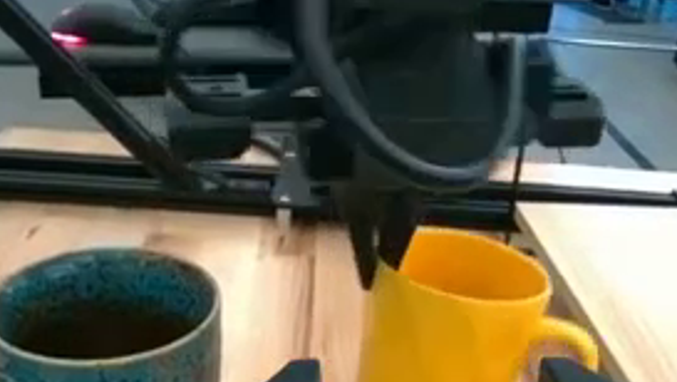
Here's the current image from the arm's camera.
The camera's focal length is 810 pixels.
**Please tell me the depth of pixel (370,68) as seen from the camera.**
28.1 cm.

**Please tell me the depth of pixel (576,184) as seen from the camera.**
76.2 cm.

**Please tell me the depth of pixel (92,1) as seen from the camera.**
110.1 cm.

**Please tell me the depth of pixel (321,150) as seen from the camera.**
32.9 cm.

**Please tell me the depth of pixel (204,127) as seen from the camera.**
31.0 cm.

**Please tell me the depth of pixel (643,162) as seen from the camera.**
314.4 cm.

